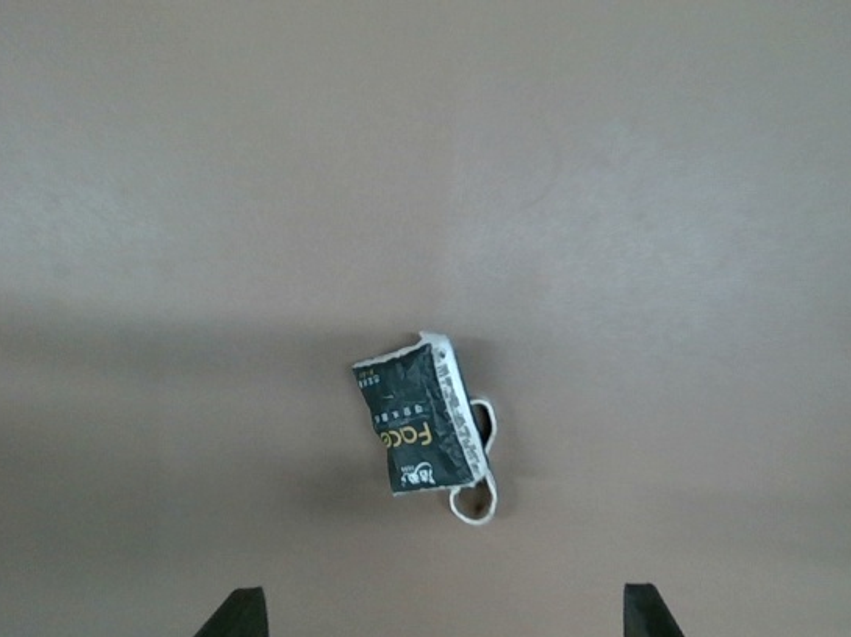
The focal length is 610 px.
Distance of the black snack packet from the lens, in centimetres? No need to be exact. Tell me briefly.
Around 31 centimetres.
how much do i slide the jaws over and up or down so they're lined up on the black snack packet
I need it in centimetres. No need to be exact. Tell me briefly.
3 centimetres to the left and 4 centimetres up.
